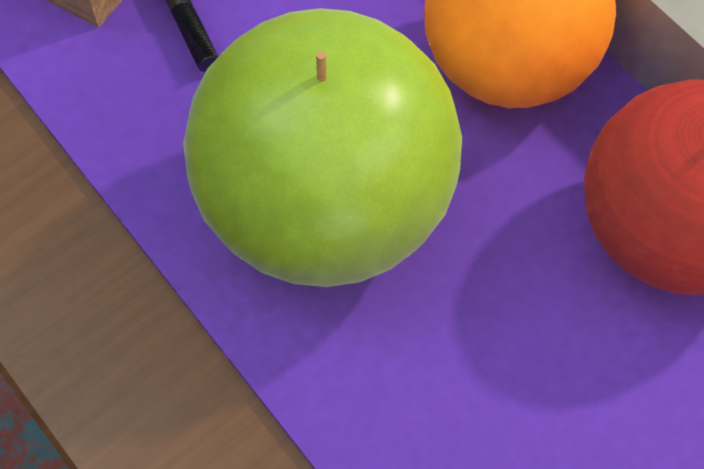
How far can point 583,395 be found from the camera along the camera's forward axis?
1.072 feet

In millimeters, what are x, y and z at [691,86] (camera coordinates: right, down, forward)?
(95, -41, 312)

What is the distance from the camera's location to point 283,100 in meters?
0.28

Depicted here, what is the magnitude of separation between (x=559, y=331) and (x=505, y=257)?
29 mm

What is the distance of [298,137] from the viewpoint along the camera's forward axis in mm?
282

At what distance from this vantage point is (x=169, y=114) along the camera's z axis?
14.45 inches

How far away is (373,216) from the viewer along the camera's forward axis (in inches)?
11.39

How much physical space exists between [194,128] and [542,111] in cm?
12.6

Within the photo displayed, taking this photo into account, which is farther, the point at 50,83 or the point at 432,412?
the point at 50,83

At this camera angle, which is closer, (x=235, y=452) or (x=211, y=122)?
(x=211, y=122)

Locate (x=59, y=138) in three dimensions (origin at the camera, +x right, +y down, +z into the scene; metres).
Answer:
(-0.095, -0.031, 0.363)

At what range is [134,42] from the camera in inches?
14.94

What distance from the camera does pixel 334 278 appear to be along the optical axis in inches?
12.04

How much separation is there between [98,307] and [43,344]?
19 millimetres

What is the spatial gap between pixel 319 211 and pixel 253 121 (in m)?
0.03

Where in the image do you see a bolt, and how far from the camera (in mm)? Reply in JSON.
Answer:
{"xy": [193, 33], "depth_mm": 369}

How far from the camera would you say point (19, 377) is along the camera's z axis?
330 mm

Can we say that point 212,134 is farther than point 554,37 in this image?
No
